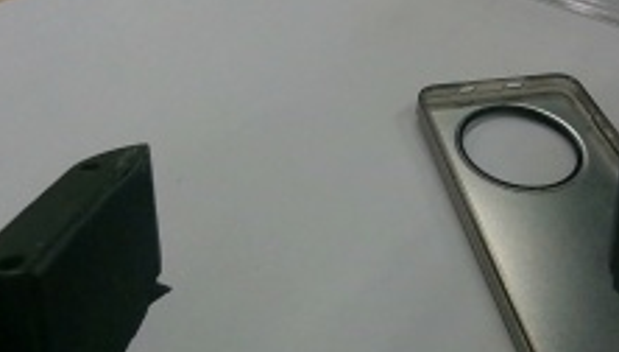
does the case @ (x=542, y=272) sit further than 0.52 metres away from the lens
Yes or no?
no

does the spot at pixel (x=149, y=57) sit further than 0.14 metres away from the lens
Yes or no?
yes

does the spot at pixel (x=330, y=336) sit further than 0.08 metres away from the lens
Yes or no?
yes

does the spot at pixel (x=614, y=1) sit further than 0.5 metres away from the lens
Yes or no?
no

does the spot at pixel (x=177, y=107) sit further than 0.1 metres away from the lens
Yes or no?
yes

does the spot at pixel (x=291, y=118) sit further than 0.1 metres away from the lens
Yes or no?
yes

